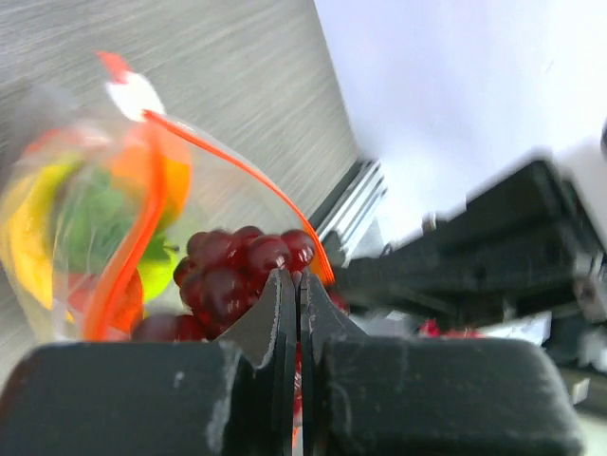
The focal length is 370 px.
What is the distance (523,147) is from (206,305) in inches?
24.00

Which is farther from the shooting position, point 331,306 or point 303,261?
point 303,261

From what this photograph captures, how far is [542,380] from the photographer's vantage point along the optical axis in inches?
1.24

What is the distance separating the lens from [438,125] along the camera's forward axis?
64.4 centimetres

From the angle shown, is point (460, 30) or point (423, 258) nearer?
point (423, 258)

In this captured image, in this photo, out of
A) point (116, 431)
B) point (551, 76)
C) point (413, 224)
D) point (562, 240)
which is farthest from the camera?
point (413, 224)

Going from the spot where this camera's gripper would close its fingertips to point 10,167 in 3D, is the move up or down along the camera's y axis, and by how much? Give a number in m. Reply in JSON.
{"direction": "up", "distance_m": 0.066}

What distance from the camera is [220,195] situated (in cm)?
44.6

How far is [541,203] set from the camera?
0.168m

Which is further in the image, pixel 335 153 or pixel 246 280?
pixel 335 153

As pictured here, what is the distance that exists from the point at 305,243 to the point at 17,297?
0.252 metres

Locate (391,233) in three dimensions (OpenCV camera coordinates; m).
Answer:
(0.196, 0.007, 0.842)

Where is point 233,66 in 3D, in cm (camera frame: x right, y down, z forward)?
(-8.6, -19.9, 45.3)

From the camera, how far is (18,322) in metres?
0.289

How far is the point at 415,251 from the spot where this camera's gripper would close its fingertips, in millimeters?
77

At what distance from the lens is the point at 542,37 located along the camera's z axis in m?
0.498

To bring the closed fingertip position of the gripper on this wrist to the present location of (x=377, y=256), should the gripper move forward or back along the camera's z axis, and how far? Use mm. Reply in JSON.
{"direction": "forward", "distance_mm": 52}

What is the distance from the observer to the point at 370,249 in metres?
0.774

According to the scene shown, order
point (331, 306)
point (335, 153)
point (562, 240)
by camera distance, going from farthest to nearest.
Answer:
point (335, 153) > point (562, 240) > point (331, 306)

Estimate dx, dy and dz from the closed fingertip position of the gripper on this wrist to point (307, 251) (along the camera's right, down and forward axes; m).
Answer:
(0.005, -0.008, 0.035)

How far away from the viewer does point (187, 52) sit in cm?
39.9

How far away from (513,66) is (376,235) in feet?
1.277

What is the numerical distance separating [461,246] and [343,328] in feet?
0.407

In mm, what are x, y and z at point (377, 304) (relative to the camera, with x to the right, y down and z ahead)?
(42, 43, 214)

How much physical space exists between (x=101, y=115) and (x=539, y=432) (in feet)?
1.259

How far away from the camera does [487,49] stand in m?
0.538

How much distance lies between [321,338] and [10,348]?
0.319 m
